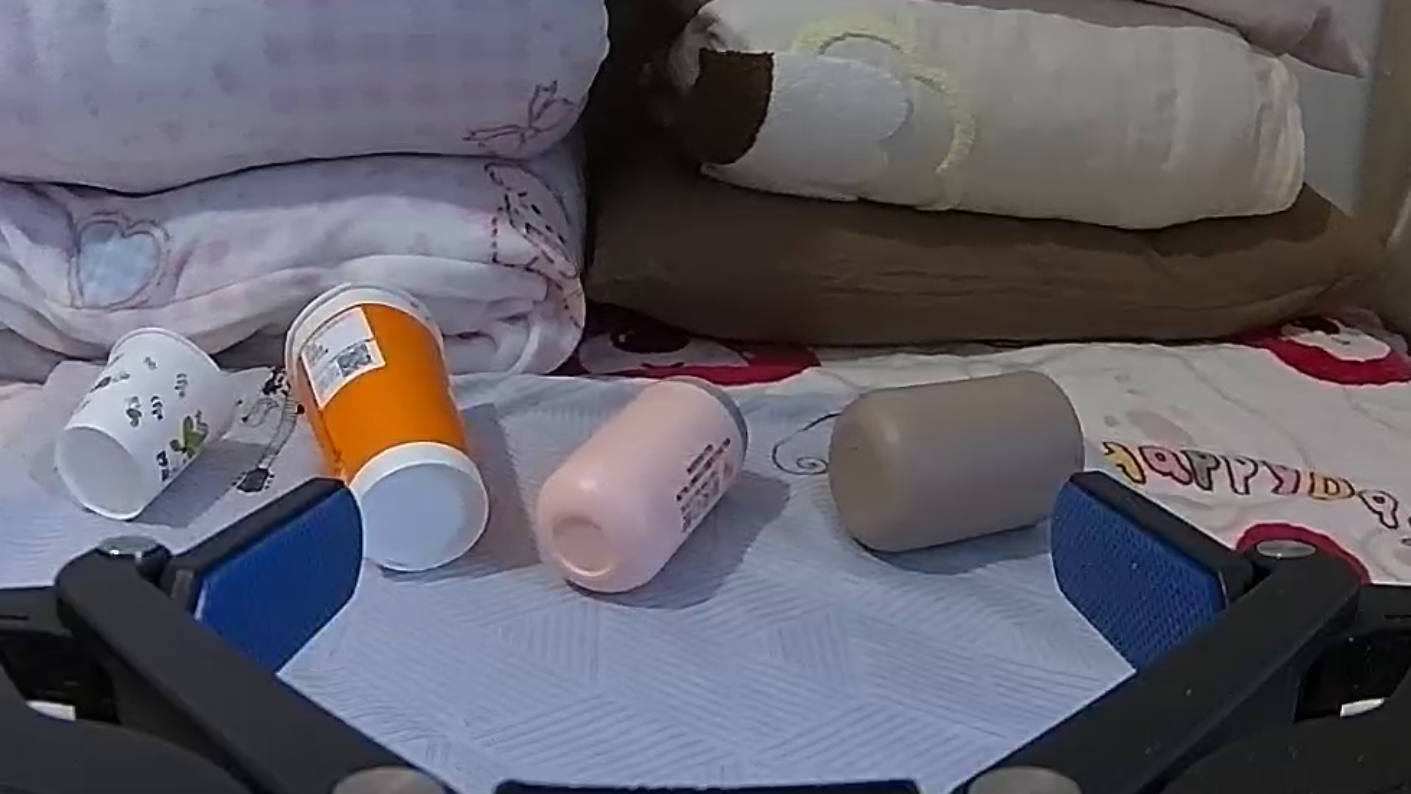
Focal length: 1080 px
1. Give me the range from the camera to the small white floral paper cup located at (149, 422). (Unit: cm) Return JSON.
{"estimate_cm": 44.4}
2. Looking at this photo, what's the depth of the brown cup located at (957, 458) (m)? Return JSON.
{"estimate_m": 0.457}
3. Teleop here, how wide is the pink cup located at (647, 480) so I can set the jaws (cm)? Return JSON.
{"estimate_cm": 6.1}
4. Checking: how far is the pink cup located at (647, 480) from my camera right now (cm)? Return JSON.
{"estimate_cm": 43.5}
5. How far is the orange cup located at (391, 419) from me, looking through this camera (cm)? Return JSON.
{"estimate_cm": 43.9}
